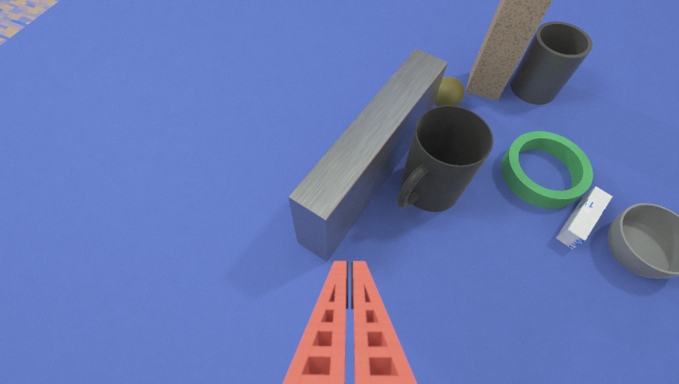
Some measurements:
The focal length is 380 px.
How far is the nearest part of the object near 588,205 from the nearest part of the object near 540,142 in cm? 0.5 cm
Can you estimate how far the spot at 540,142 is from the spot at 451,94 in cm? 12.7 cm
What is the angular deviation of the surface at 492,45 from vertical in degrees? 0°
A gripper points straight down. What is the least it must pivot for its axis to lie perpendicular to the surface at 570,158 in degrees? 90°
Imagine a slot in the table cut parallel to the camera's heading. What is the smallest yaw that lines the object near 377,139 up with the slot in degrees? 32°
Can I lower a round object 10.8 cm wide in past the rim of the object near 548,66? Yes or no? no
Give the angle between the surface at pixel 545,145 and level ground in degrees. 90°
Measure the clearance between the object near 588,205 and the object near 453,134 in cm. 11.4 cm
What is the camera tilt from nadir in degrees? 30°
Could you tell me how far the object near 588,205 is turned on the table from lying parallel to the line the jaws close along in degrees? 48°
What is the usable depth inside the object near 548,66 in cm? 8.1 cm
